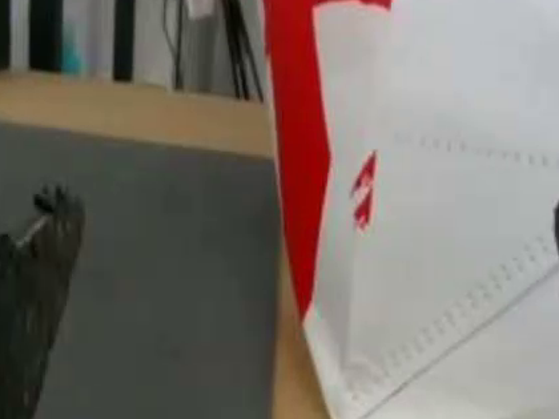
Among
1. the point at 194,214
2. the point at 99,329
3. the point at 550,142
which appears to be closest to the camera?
the point at 550,142

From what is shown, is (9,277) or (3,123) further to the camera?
(3,123)

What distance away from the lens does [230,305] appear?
35.2 centimetres

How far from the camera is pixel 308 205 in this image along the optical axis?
28.6cm

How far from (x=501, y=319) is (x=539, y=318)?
14 mm

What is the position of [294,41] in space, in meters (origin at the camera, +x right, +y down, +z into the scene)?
(0.006, -0.055, 0.286)

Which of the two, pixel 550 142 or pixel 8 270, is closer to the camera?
pixel 8 270

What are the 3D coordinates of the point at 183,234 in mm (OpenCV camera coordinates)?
(-65, 13, 431)

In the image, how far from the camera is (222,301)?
35.4 cm

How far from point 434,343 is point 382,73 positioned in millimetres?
82

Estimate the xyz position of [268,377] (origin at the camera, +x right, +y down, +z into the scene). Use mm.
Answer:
(-6, 58, 296)

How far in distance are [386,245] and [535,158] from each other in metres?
0.06

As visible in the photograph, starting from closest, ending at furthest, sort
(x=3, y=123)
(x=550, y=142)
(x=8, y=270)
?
(x=8, y=270)
(x=550, y=142)
(x=3, y=123)

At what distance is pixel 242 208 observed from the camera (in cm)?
49.4

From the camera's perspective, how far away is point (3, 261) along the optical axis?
10.3cm

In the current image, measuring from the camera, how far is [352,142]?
0.850ft

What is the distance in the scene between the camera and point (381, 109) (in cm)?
25.1

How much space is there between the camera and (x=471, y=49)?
24.2 cm

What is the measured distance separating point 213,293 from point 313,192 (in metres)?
0.10

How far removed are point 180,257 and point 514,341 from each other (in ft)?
0.70

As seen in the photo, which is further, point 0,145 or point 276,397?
point 0,145

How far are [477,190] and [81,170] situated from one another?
363 millimetres

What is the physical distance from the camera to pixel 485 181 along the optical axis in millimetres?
246
